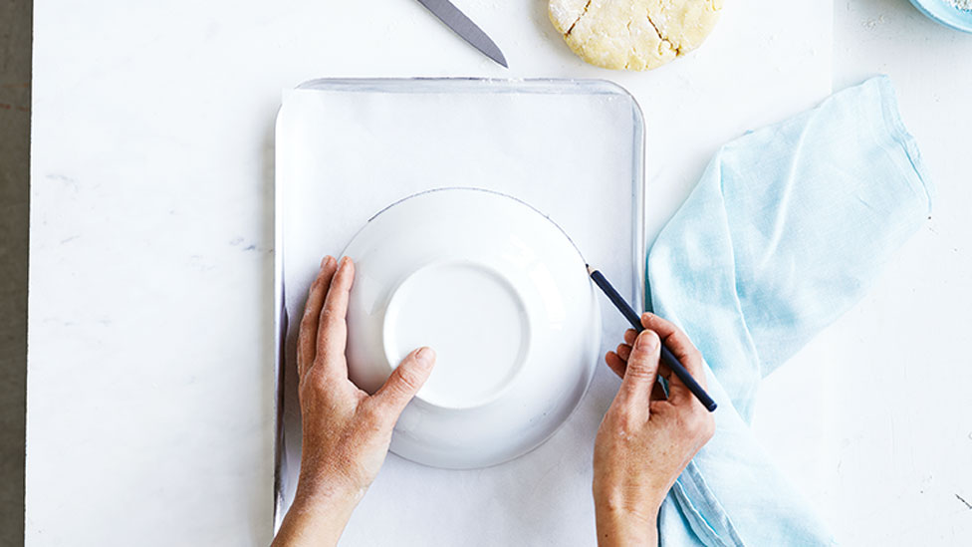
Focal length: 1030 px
**Question:** Grasp planning: width of the white bowl at (473, 324) in cm?
**Answer:** 21.8 cm

**Question:** Judging by the image, how wide do you think the baking tray at (429, 153) is in cm?
**Answer:** 33.7 cm

**Question:** Figure out the length of the black pencil at (639, 328). Answer in cm.
**Answer:** 15.3 cm

**Question:** How far off is the baking tray at (429, 153) from whoever took this picture in cm?
**Answer:** 87.5 cm

